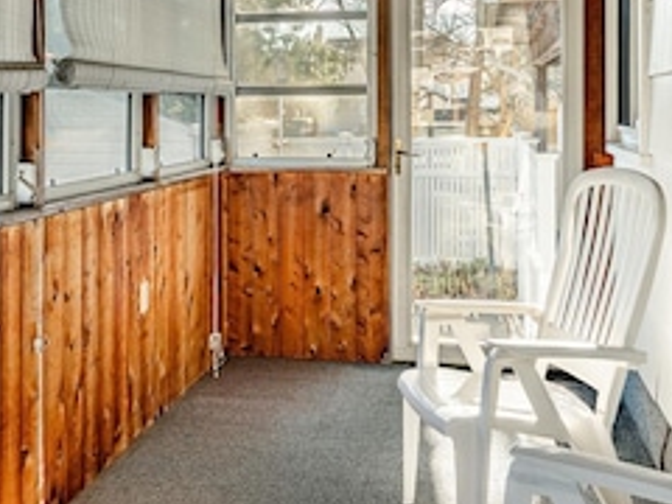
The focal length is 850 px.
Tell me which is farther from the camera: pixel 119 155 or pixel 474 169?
pixel 474 169

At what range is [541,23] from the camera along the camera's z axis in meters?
4.10

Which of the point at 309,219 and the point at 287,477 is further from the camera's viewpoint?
the point at 309,219

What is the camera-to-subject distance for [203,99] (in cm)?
417

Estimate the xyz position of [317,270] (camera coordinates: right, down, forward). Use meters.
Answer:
(-0.10, 0.07, 4.39)

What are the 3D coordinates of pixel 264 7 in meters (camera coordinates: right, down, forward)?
(-0.37, -1.27, 4.25)

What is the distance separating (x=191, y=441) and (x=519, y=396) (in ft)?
4.43

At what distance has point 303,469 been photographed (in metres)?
3.14

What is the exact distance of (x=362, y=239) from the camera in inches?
171

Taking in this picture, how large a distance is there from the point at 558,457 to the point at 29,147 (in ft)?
5.86

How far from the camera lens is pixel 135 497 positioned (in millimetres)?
2880

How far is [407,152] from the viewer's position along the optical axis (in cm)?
428

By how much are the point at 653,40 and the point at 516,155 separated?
4.39ft

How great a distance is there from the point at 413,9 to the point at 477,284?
1403 mm

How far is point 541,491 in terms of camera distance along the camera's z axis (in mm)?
1492

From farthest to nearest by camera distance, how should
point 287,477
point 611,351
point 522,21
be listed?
point 522,21 → point 287,477 → point 611,351

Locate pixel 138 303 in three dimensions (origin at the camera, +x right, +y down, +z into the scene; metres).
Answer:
(-0.77, 0.19, 3.34)

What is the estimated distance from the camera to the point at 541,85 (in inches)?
164

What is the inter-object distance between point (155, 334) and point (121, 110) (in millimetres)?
927

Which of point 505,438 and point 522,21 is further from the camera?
point 522,21

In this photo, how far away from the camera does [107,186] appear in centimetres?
314

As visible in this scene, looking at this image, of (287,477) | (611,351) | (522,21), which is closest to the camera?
(611,351)

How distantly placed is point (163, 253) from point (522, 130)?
185 cm
